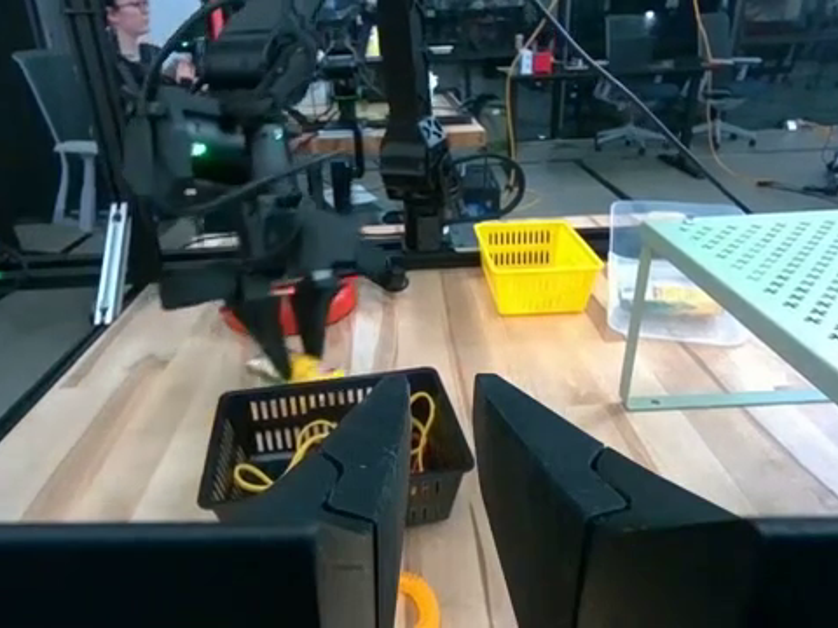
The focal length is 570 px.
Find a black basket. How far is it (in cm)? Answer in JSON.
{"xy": [262, 412], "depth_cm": 40.4}
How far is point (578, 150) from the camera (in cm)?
428.4
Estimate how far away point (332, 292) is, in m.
0.47
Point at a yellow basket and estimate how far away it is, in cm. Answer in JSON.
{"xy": [536, 250], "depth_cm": 69.8}
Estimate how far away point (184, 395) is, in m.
0.50
